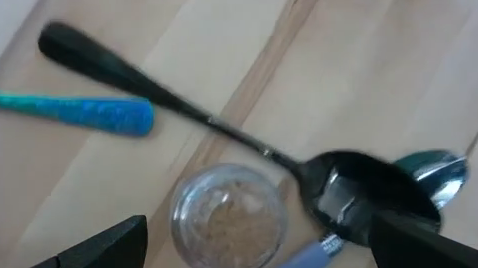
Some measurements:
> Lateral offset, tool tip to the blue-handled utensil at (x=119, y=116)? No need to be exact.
About 6 centimetres left.
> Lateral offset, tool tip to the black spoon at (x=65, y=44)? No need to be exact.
About 8 centimetres left.
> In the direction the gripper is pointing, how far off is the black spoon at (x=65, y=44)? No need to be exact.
That'd be 6 centimetres.
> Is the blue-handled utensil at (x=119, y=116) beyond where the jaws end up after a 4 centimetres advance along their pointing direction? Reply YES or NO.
YES.
